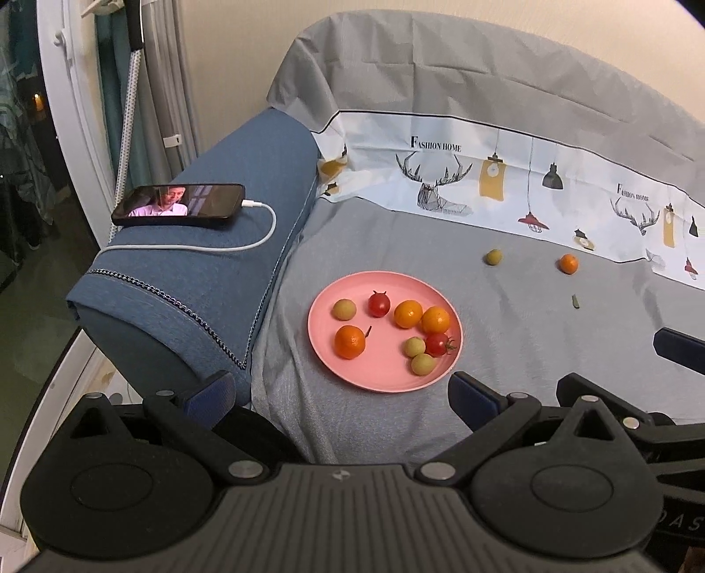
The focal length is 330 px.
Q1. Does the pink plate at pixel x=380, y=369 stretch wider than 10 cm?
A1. yes

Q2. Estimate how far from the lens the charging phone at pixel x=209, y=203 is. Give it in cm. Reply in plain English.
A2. Looks like 33.7 cm.

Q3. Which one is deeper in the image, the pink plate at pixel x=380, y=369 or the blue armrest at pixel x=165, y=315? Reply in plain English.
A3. The pink plate, it's more distant.

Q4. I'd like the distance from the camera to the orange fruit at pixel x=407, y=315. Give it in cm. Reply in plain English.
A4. Around 41.7 cm.

